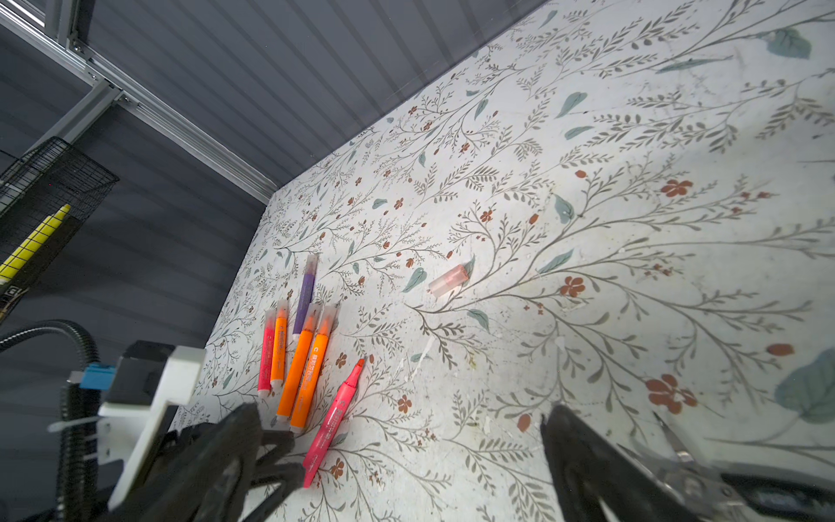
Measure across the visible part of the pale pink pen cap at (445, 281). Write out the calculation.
True size ≈ 3.8 cm
Opposite edges: (430, 291), (466, 270)
Size in the image = √((466 − 430)² + (291 − 270)²) = 42 px
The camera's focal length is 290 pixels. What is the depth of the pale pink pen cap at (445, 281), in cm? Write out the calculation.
Distance = focal length × true size / size in the image = 290 × 3.8 / 42 = 26.2 cm
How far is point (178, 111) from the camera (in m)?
0.68
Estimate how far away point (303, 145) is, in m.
0.71
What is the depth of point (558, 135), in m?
0.28
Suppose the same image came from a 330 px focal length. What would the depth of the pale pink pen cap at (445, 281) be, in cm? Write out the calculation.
Distance = focal length × true size / size in the image = 330 × 3.8 / 42 = 29.9 cm
